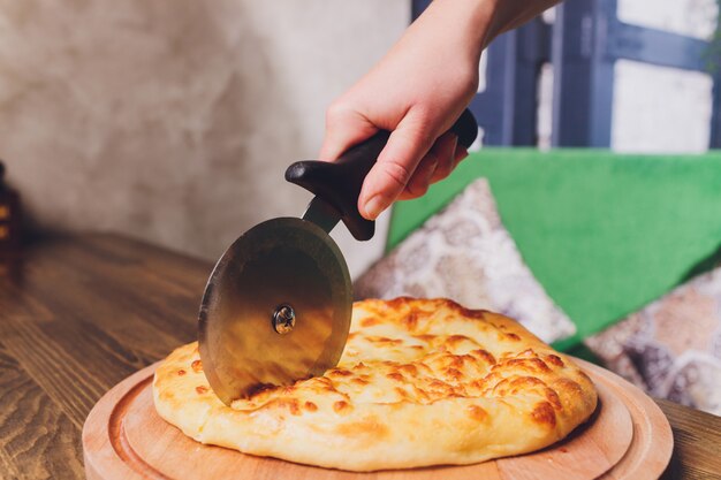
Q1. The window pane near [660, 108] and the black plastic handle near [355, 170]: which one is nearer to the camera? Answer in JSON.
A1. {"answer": "black plastic handle"}

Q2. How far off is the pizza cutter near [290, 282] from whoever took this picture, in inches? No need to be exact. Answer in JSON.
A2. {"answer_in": 24}

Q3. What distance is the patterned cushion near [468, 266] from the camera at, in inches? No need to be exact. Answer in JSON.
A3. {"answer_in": 49}

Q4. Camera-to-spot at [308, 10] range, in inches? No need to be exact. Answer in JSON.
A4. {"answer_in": 69}

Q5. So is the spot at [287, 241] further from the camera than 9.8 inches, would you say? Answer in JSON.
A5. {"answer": true}

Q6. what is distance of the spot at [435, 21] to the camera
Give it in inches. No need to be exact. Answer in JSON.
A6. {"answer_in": 27}

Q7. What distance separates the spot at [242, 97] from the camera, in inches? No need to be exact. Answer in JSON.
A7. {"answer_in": 65}

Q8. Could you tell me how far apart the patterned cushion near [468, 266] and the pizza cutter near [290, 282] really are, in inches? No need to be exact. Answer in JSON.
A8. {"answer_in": 26}

